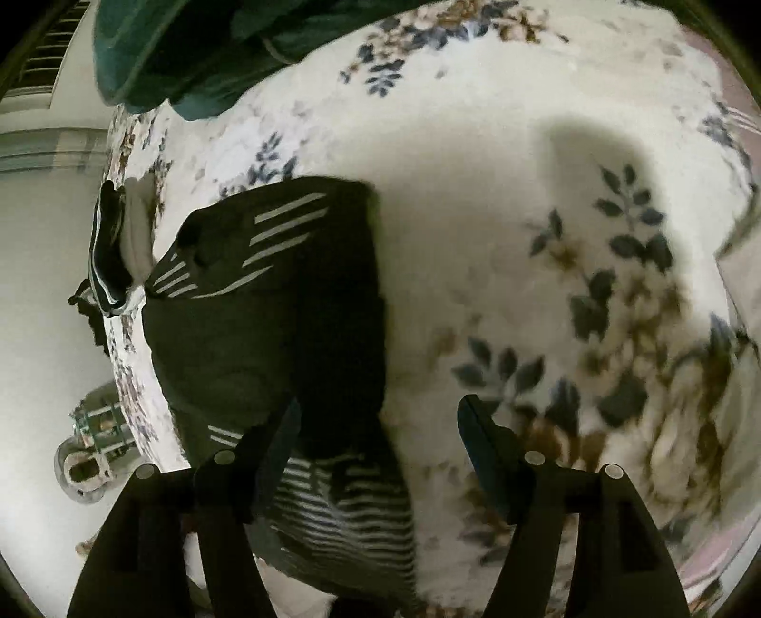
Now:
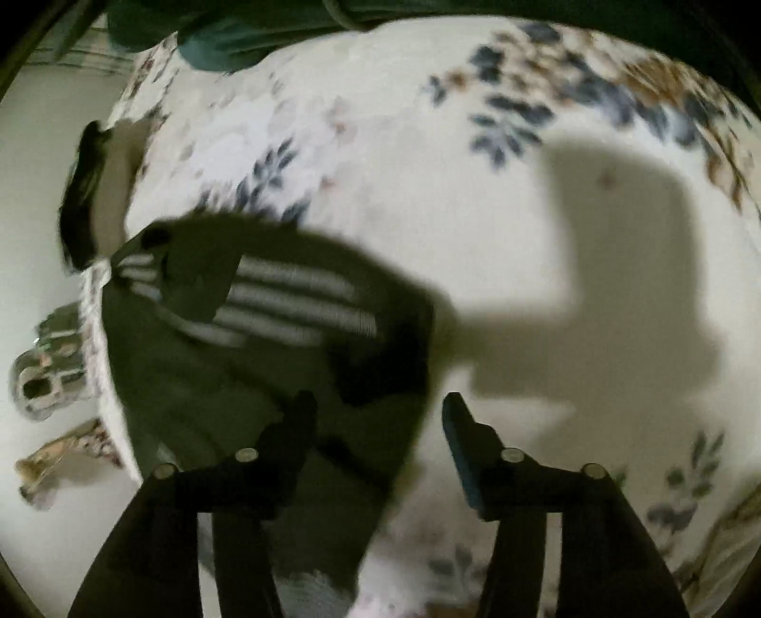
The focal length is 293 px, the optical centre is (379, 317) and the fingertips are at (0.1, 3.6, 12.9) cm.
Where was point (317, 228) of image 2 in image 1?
[303, 168]
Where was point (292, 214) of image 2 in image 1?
[287, 167]
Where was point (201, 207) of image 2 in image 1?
[223, 199]
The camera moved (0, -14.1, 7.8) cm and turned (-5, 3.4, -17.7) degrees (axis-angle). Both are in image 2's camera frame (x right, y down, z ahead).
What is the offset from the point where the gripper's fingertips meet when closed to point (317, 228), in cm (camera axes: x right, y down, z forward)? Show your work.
Same point in image 1: (303, 168)
Lens distortion: too large to triangulate
Depth ≈ 16.1 cm
Right of the camera ≈ -3.6 cm
Down from the camera ≈ -5.1 cm
Offset = (right, down, depth) - fingertips = (-3.6, -5.1, 16.1) - (0.1, 3.6, 12.9) = (-3.7, -8.7, 3.2) cm
Between the fingers? no
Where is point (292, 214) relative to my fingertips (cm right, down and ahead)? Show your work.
Same point in image 1: (287, 167)
Lens distortion: too large to triangulate
Depth ≈ 16.9 cm
Right of the camera ≈ -5.4 cm
Down from the camera ≈ -6.4 cm
Offset = (right, down, depth) - fingertips = (-5.4, -6.4, 16.9) - (0.1, 3.6, 12.9) = (-5.5, -10.0, 4.0) cm
Between the fingers? no
